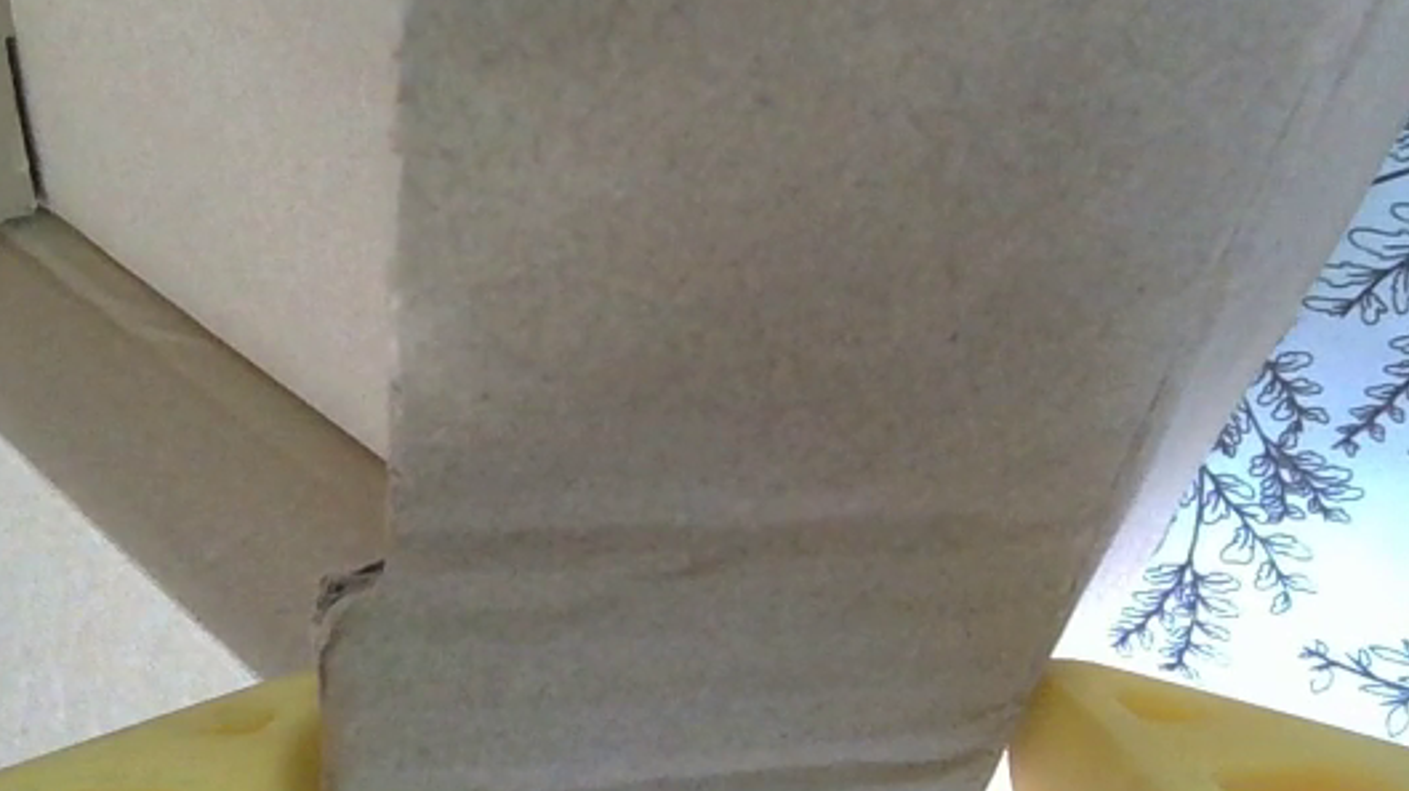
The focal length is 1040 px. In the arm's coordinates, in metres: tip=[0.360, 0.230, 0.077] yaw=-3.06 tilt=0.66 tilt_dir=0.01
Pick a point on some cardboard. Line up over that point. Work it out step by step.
Cardboard: pixel (107, 518)
Spot straight below the gripper: (700, 714)
Gap right in the image: about -0.156 m
Gap up in the image: about -0.045 m (measured parallel to the ground, though from here the point appears above the landing spot)
Image right, in the arm's axes = (cos(yaw), sin(yaw)) = (cos(-3.06), sin(-3.06)) = (-0.997, -0.082)
Image up, in the arm's axes = (-sin(yaw), cos(yaw)) = (0.082, -0.997)
Move = gap right * image right + gap up * image up = -0.156 * (-0.997, -0.082) + (-0.045) * (0.082, -0.997) = (0.152, 0.058) m
Goal = tip + move = (0.360, 0.230) + (0.152, 0.058) = (0.512, 0.288) m
Length of the move = sqrt(0.152^2 + 0.058^2) = 0.163 m
Lined up before moving (within 0.02 m)? 0.163 >= 0.02, so no
